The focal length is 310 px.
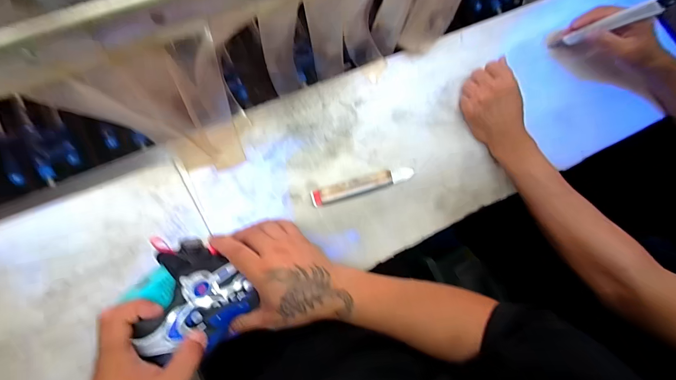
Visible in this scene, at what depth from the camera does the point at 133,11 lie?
0.778ft

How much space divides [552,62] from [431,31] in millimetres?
261

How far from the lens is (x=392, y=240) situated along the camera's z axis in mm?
474

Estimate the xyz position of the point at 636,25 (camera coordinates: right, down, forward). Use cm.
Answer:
(44.2, -24.3, 45.6)

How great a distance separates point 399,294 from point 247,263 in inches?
7.27

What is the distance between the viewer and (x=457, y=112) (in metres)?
0.514

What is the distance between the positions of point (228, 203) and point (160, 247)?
0.138 metres

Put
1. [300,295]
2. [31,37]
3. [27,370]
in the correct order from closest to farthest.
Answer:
[31,37]
[300,295]
[27,370]

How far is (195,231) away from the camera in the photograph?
1.465 ft

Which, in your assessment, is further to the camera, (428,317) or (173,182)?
(173,182)

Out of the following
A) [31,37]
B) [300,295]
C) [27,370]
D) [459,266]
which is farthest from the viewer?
[459,266]

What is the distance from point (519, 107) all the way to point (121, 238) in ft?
1.996

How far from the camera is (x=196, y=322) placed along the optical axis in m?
0.320

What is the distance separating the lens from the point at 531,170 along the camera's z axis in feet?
1.487

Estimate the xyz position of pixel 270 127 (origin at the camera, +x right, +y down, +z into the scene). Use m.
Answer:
(-0.103, -0.096, 0.475)

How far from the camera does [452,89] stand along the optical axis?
518 millimetres

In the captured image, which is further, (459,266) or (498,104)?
(459,266)

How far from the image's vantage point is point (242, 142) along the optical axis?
0.463 meters

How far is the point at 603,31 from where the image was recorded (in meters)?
0.486

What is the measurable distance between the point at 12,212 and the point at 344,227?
46.2 centimetres

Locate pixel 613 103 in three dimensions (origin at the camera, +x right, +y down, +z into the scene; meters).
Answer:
(0.442, -0.138, 0.494)

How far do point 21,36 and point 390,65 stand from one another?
0.436m
